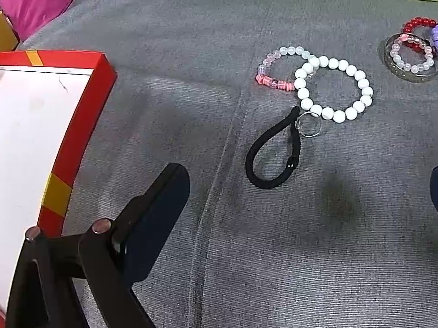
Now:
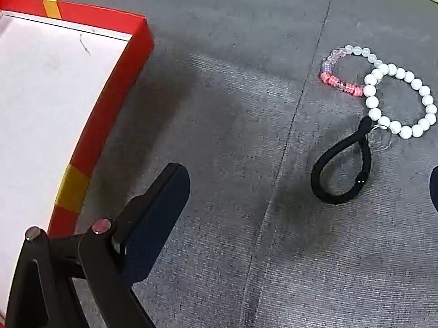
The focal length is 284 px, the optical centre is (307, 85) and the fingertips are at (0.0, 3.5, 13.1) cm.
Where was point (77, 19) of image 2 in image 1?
[55, 64]
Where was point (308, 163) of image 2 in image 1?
[244, 155]
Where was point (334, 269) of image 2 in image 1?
[268, 248]
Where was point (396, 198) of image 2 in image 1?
[332, 179]
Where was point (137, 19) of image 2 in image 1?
[97, 55]
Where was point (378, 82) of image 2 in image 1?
[311, 74]
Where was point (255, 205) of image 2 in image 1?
[198, 196]
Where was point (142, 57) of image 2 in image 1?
[106, 87]
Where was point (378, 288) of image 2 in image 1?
[318, 267]
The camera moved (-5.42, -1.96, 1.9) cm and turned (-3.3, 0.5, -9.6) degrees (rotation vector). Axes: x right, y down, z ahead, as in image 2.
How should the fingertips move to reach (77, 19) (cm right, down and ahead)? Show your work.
Same point in image 1: (55, 64)
Lens distortion: too large to triangulate
Estimated depth ≈ 17.9 cm
Right of the camera ≈ -19.8 cm
Down from the camera ≈ -5.7 cm
Offset = (right, down, depth) − fingertips = (-19.8, -5.7, 17.9) − (0.0, 3.5, 13.1) = (-19.8, -9.2, 4.8) cm
Between the fingers? no
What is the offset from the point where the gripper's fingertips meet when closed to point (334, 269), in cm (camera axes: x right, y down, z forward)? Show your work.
Same point in image 1: (268, 248)
Lens distortion: too large to triangulate
Estimated depth ≈ 13.6 cm
Right of the camera ≈ 1.5 cm
Down from the camera ≈ 10.5 cm
Offset = (right, down, depth) − fingertips = (1.5, 10.5, 13.6) − (0.0, 3.5, 13.1) = (1.5, 7.0, 0.5) cm
Between the fingers? no
